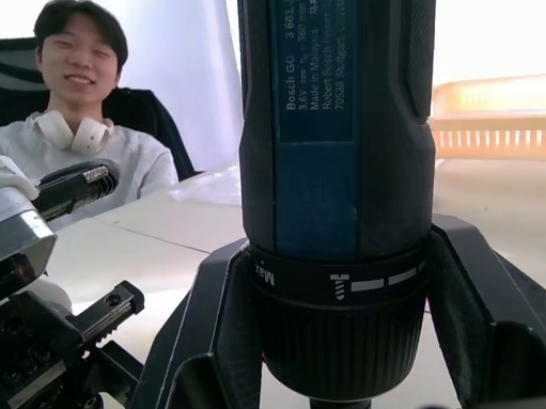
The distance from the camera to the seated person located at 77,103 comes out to 0.998 metres.
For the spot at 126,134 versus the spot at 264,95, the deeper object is the spot at 126,134.
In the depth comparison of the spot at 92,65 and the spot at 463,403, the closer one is the spot at 463,403.
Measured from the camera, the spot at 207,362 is 0.060 metres away.
